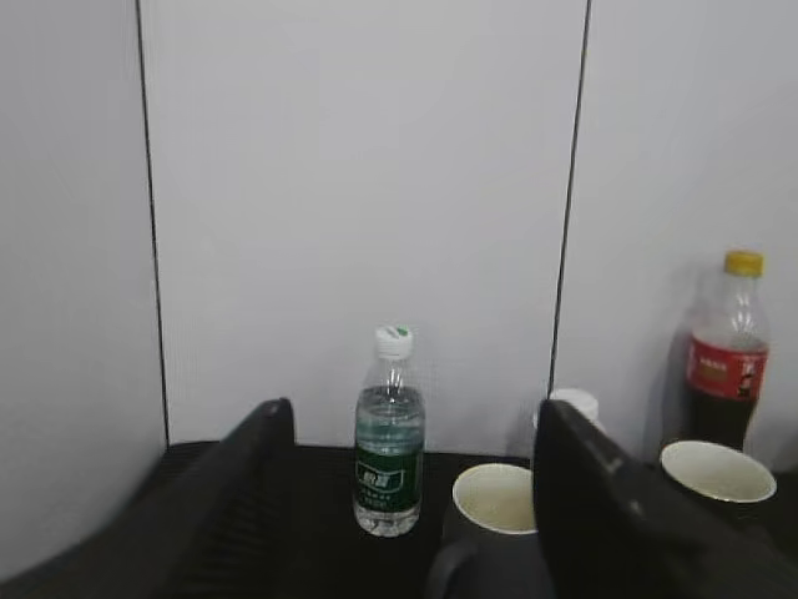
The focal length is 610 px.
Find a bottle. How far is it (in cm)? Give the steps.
Pixel: (389, 417)
Edges: (388, 536), (391, 326)
Span in pixels = sqrt((391 - 388)^2 + (536 - 326)^2) = 210 px
Real span: about 17.4 cm
Distance = focal length * real span / span in pixels = 610 * 17.4 / 210 = 50.5 cm
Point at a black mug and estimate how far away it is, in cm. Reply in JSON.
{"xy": [489, 558], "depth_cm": 40.5}
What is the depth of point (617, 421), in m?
0.629
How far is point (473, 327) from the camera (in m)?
0.611
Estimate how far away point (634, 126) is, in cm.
56.1
